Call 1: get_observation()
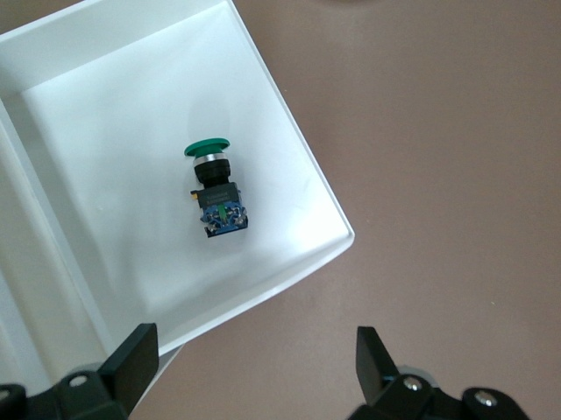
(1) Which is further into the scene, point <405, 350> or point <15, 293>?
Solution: point <405, 350>
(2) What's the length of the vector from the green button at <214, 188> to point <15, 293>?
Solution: about 0.19 meters
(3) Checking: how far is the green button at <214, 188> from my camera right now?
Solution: about 0.28 meters
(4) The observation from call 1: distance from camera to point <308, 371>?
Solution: about 0.37 meters
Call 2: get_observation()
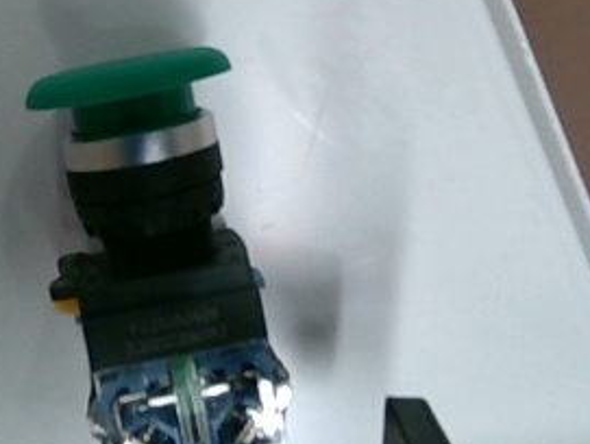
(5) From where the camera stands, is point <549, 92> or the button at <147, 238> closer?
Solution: the button at <147, 238>
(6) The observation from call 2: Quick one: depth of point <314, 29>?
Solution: about 0.18 meters
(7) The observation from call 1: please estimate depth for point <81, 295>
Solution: about 0.30 meters
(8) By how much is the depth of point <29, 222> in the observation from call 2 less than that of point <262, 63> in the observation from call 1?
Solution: 0.14 meters
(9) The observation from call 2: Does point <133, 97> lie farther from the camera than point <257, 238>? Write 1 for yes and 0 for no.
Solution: 0
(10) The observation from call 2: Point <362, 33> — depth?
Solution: about 0.19 meters
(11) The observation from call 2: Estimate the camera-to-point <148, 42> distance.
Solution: about 0.18 meters
